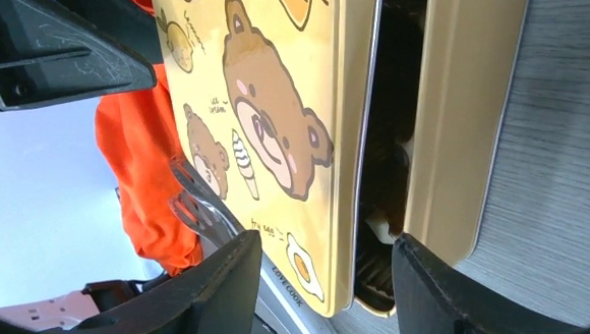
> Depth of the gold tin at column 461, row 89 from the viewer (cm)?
14.8cm or so.
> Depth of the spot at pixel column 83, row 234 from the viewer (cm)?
The camera is 84.7cm from the spot at pixel column 83, row 234.
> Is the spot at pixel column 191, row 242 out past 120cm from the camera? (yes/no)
no
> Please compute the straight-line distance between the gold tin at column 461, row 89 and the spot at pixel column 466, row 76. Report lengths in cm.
Estimated: 0.4cm.
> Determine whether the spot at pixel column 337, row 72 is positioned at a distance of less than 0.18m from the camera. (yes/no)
yes
